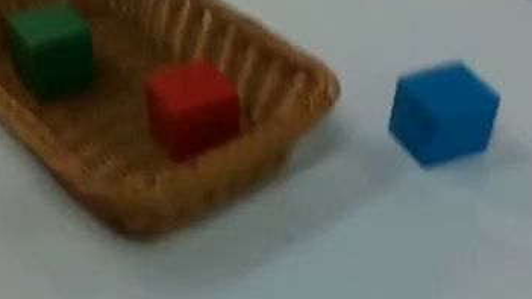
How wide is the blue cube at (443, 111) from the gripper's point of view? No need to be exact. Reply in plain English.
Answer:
Close to 0.08 m.
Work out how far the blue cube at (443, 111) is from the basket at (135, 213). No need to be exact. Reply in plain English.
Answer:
About 0.22 m.
